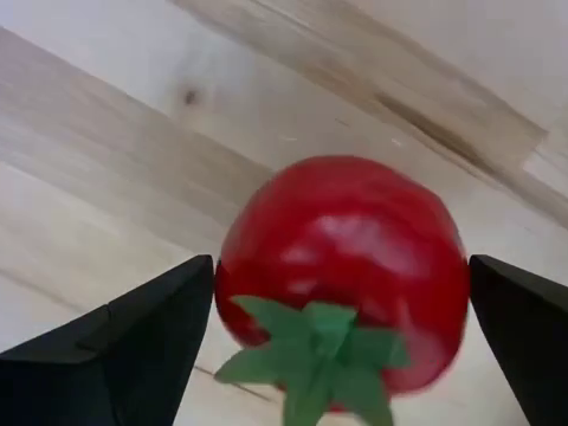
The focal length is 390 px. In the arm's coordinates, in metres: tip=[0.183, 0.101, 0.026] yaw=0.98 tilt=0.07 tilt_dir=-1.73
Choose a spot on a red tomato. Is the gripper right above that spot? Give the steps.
Red tomato: at (340, 266)
Going straight down, the gripper lands at: (352, 275)
Offset right in the picture ≈ -0.003 m
Offset up in the picture ≈ 0.015 m
Picture right, in the arm's axes = (cos(yaw), sin(yaw)) = (cos(0.98), sin(0.98)) = (0.557, 0.830)
Picture up, in the arm's axes = (-sin(yaw), cos(yaw)) = (-0.830, 0.557)
Move = offset right · picture right + offset up · picture up = -0.003 · (0.557, 0.830) + 0.015 · (-0.830, 0.557) = (-0.014, 0.006) m
New position = tip + move = (0.183, 0.101) + (-0.014, 0.006) = (0.169, 0.107) m
Length of the move = √((-0.014)² + 0.006²) = 0.015 m
Lined up (within 0.02 m)? 0.015 < 0.02, so yes
